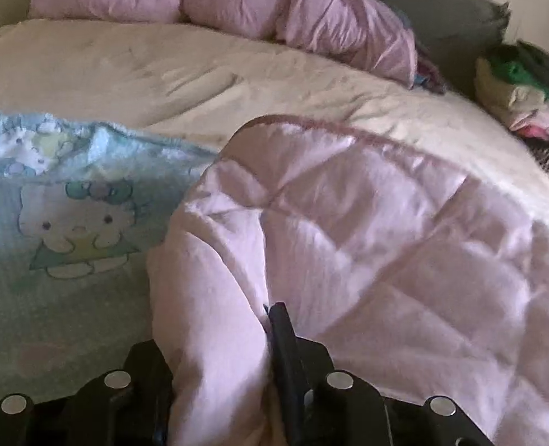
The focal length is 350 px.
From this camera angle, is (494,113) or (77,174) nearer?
(77,174)

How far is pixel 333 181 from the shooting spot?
0.605 ft

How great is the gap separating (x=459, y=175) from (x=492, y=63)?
175.3 cm

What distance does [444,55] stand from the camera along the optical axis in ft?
4.917

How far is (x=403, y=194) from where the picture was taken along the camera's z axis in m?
0.190

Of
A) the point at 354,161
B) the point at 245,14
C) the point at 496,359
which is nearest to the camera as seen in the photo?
the point at 496,359

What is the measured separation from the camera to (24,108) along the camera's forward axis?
363 mm

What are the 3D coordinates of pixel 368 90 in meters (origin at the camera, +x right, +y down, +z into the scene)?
(0.253, -0.342, 0.831)

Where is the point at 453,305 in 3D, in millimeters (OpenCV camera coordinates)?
(82, 36, 138)

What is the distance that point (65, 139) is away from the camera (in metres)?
0.306

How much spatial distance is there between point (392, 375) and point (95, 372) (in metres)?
0.147

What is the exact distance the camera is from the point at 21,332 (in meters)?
0.152

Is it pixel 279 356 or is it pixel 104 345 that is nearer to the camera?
pixel 279 356

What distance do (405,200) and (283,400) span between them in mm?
145

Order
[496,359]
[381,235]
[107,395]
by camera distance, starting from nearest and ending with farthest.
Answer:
[107,395] → [496,359] → [381,235]

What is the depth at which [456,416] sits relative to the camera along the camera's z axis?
0.063 meters

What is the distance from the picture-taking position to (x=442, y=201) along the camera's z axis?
198 mm

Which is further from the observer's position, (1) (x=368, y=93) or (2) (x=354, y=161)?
(1) (x=368, y=93)

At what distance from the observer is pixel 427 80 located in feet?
3.803

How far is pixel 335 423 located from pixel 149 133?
1.168 ft

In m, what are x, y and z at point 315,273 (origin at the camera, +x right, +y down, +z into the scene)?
(0.017, 0.021, 0.143)

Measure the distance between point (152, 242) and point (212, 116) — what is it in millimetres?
258

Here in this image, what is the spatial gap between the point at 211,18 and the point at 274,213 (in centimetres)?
107.1
